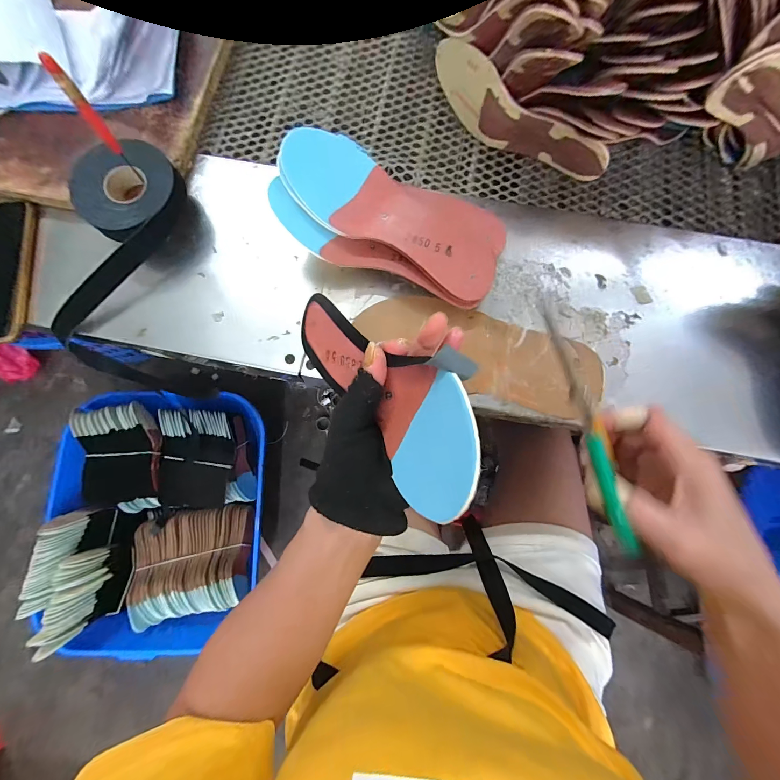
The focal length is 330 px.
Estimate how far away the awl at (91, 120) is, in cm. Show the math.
Endpoints: (40, 51), (145, 184)
Actual size ≈ 14.7 cm
Size in the image = sqrt((145 - 40)^2 + (184 - 51)^2) = 169 px
Depth = focal length * actual size / size in the image = 330 * 14.7 / 169 = 28.7 cm
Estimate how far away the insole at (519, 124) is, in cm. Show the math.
Endpoints: (435, 50), (602, 175)
Actual size ≈ 23.8 cm
Size in the image = sqrt((602 - 435)^2 + (175 - 50)^2) = 209 px
Depth = focal length * actual size / size in the image = 330 * 23.8 / 209 = 37.6 cm
